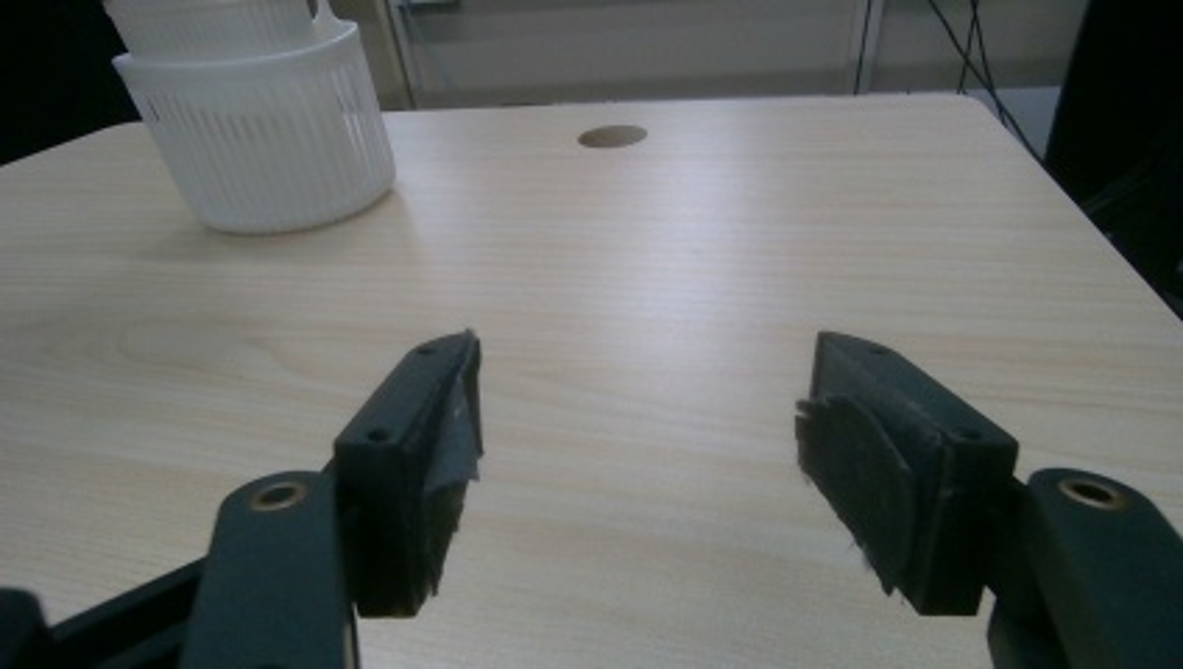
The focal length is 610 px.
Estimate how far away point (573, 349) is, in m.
0.235
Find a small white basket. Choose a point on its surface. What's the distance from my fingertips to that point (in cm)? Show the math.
Where the fingertips would meet: pixel (638, 370), depth: about 11.2 cm
Small white basket: pixel (263, 124), depth: about 31.2 cm
Forward = object depth - fingertip depth = 31.2 - 11.2 = 20.0 cm
Right of the fingertips: about -17.8 cm
Down from the fingertips: about -11.6 cm
Distance = sqrt(forward^2 + right^2 + down^2) = sqrt(20.0^2 + (-17.8)^2 + (-11.6)^2) = 29.2 cm
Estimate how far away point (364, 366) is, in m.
0.240
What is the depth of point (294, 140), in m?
0.321
